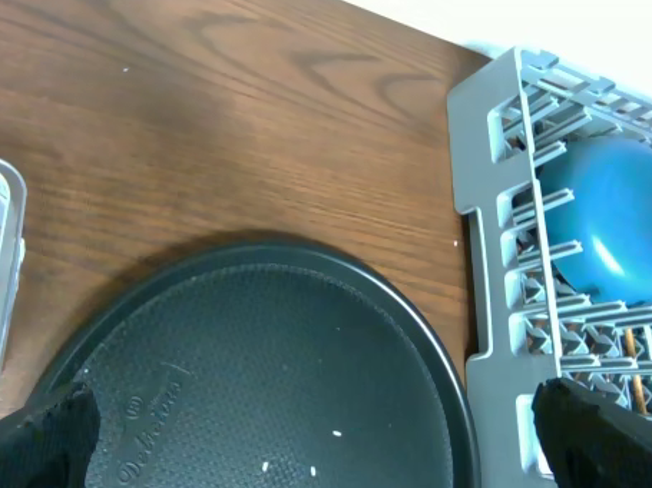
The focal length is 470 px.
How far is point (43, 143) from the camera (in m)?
0.346
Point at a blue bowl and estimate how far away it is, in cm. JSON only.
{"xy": [628, 216], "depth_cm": 46.5}
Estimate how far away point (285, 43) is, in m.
0.474
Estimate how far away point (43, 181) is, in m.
0.338
